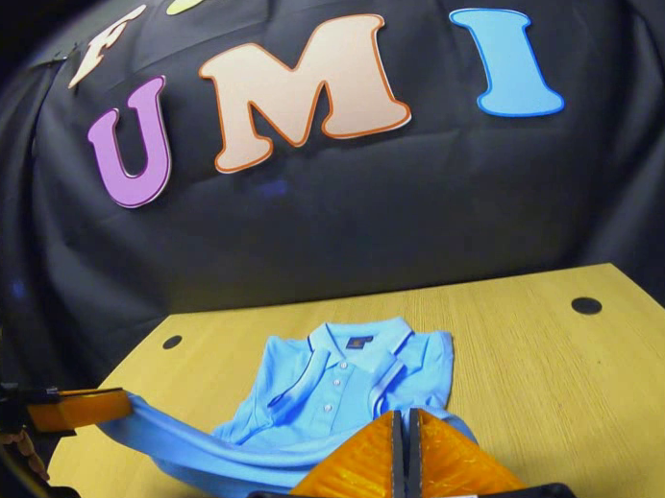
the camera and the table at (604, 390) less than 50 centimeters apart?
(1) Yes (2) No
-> (1) Yes
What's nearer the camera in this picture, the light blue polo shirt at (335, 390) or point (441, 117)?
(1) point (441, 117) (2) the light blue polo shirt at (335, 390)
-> (2) the light blue polo shirt at (335, 390)
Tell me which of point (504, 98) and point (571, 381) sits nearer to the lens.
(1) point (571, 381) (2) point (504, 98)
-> (1) point (571, 381)
